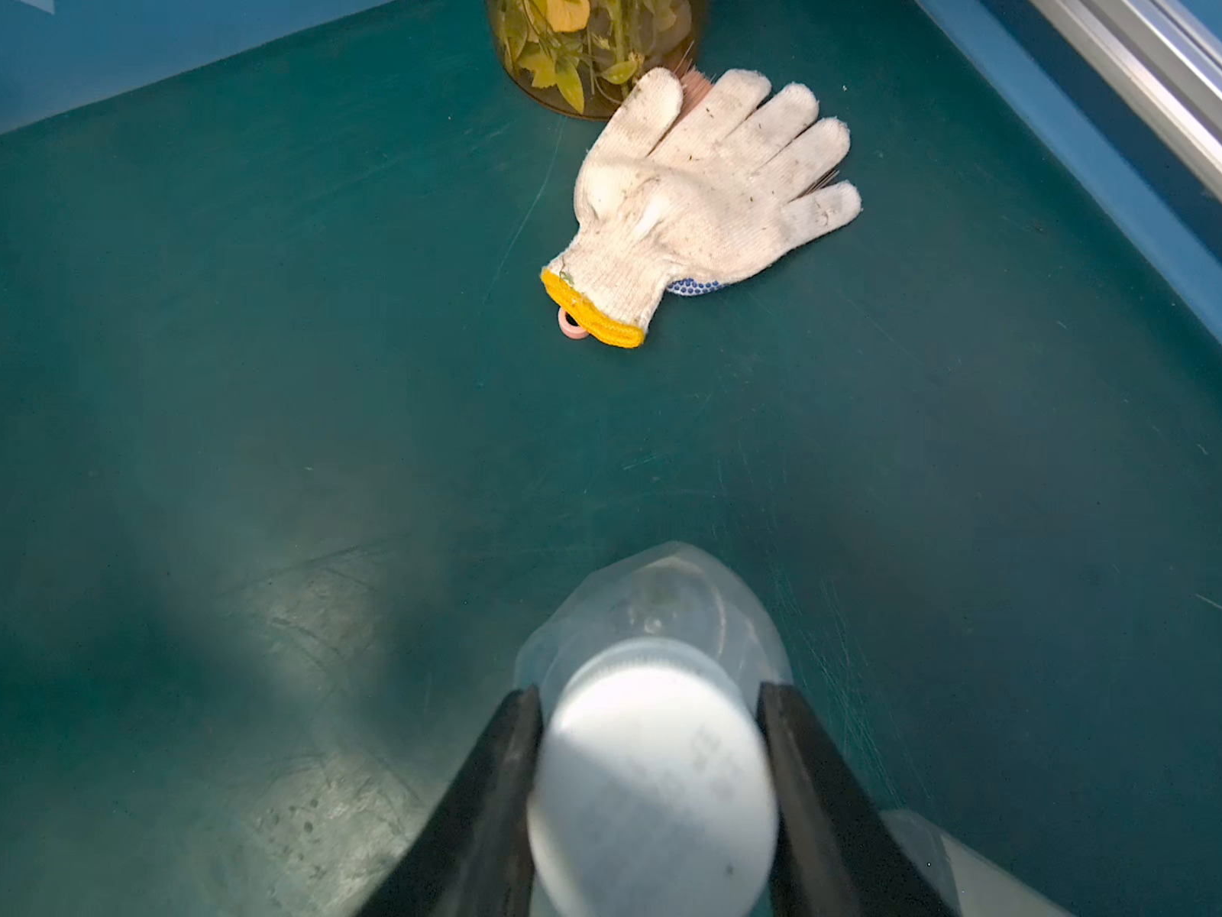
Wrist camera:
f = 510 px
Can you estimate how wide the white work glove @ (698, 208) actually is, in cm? 12.9 centimetres
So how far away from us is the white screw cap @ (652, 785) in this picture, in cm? 7.8 centimetres
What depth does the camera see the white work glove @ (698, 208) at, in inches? 11.7 inches
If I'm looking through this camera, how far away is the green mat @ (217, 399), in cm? 26.9 centimetres
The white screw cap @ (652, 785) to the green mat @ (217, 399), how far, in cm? 29.9 centimetres
